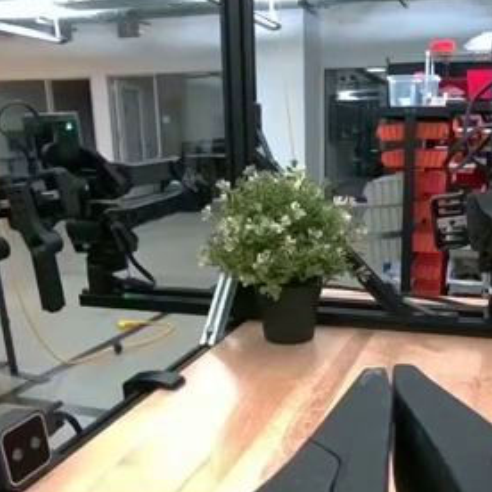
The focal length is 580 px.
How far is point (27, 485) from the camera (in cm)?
43.1
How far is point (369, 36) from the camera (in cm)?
449.4
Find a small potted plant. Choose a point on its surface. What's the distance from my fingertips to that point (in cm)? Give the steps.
Where the fingertips would meet: pixel (385, 389), depth ≈ 10.9 cm
Small potted plant: pixel (282, 236), depth ≈ 62.3 cm
Ahead = object depth − fingertip depth = 62.3 − 10.9 = 51.4 cm
Right of the fingertips ≈ -6.1 cm
Down from the fingertips ≈ -7.7 cm
Total distance = √(ahead² + right² + down²) = √(51.4² + (-6.1)² + (-7.7)²) = 52.3 cm
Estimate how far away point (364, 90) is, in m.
4.49
